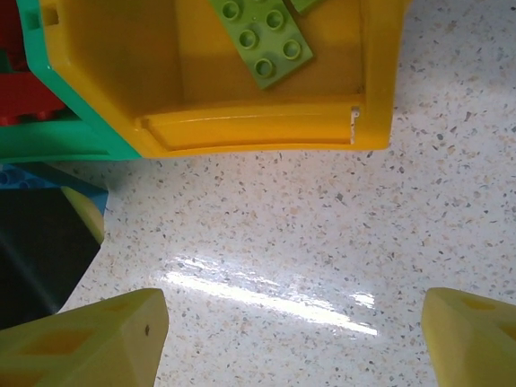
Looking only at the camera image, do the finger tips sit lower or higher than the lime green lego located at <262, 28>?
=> In the camera image, the finger tips appear lower than the lime green lego located at <262, 28>.
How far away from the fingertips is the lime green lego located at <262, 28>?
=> Around 13.3 cm, I'd say.
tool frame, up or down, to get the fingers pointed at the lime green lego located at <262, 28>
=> It's up in the gripper's frame.
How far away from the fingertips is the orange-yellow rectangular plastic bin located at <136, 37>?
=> Around 13.5 cm, I'd say.
